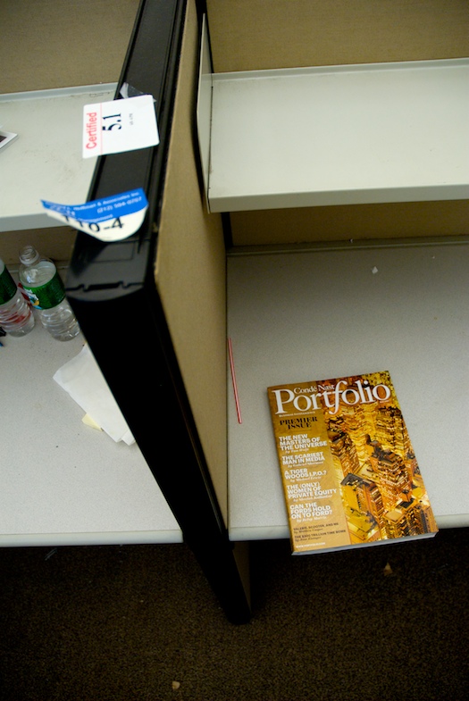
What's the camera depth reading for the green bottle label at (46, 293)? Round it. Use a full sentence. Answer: The green bottle label at (46, 293) has a depth from the camera of 99 centimeters.
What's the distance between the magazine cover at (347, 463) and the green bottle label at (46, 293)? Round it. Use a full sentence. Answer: A straight line from the magazine cover at (347, 463) to the green bottle label at (46, 293) would be 58 centimeters long.
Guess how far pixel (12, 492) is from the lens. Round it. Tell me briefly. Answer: The camera is separated from pixel (12, 492) by 91 centimeters.
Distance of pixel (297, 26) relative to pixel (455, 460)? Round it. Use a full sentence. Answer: A string stretched from pixel (455, 460) to pixel (297, 26) would measure 70 centimeters.
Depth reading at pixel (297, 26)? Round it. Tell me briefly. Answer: Along the camera's viewing axis, pixel (297, 26) is 86 centimeters out.
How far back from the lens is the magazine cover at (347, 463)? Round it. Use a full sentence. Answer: The z-distance from the camera to the magazine cover at (347, 463) is 89 centimeters.
